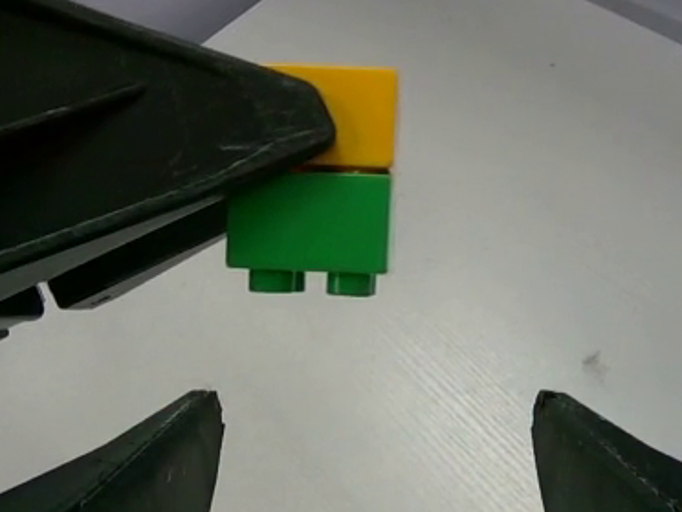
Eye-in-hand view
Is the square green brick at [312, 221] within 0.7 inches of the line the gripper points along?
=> No
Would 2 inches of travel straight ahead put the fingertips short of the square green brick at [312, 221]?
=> No
